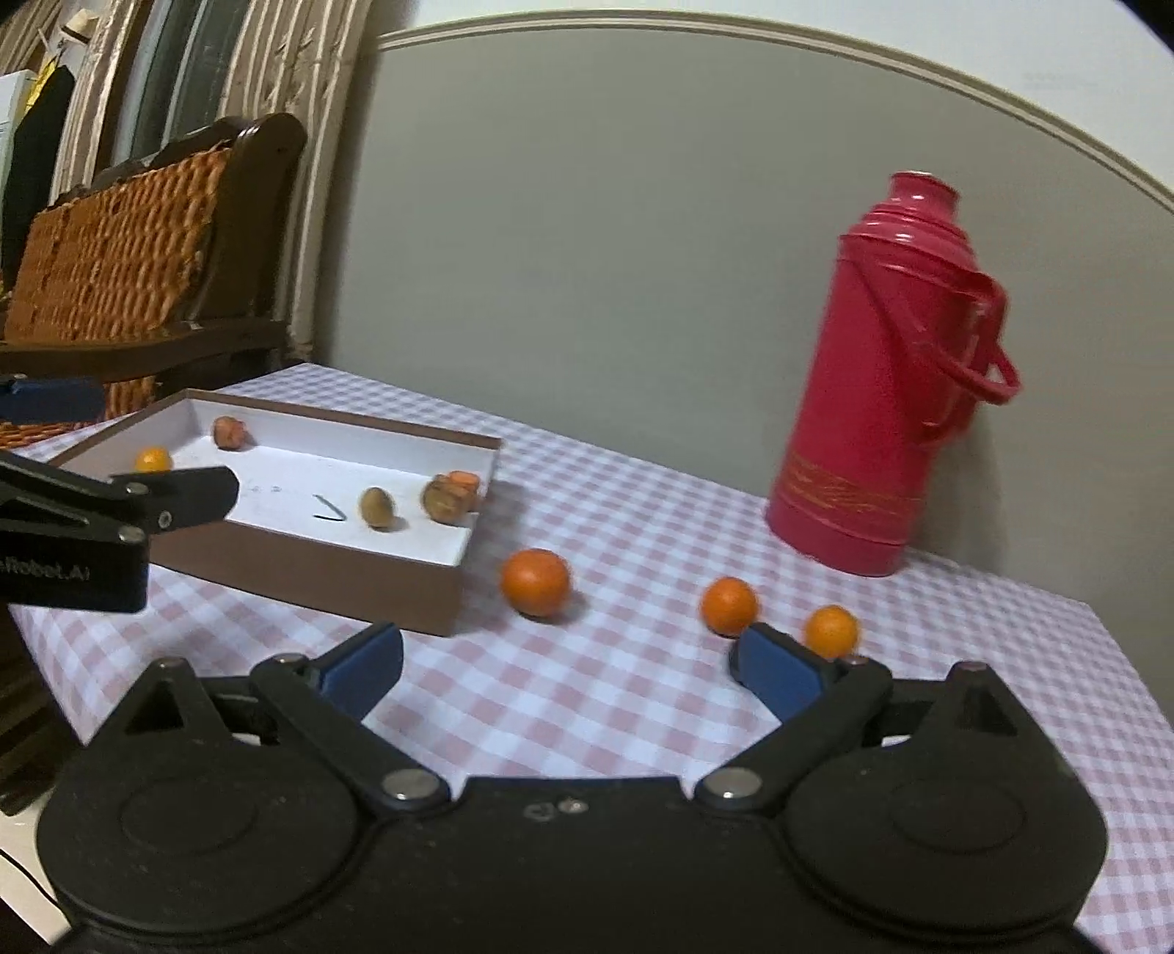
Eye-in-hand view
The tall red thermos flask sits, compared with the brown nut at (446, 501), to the right in the photo.
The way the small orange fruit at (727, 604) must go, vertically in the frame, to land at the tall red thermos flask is up.
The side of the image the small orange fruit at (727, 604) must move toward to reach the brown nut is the left.
